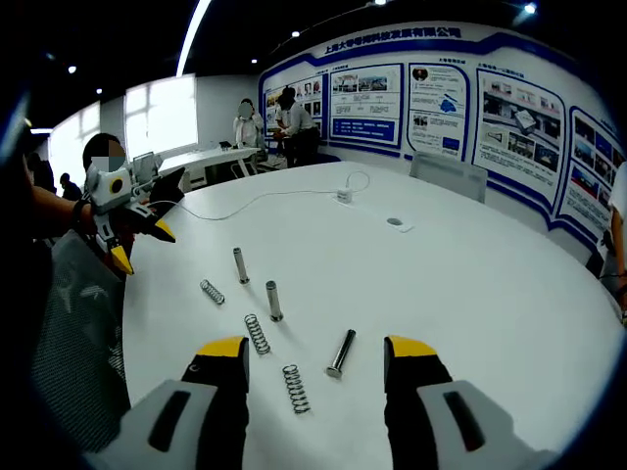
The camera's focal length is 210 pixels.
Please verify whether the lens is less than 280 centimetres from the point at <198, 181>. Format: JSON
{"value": false}
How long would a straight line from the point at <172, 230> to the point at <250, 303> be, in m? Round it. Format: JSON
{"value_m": 0.35}
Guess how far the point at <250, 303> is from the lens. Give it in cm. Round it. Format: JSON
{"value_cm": 26}
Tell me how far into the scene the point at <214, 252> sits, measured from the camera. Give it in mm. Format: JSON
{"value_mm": 366}
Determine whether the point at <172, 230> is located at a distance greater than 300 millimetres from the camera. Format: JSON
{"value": true}
